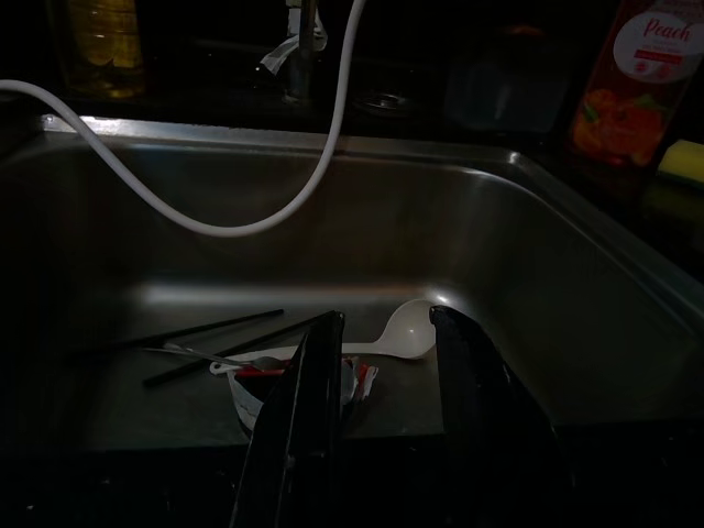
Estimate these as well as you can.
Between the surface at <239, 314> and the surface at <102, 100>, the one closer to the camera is the surface at <102, 100>.
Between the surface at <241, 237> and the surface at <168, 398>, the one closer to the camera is the surface at <168, 398>.
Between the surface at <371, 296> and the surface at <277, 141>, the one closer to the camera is the surface at <277, 141>.
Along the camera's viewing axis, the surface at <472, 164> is 50.4 cm out.
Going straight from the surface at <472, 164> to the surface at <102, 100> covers 39.3 cm.
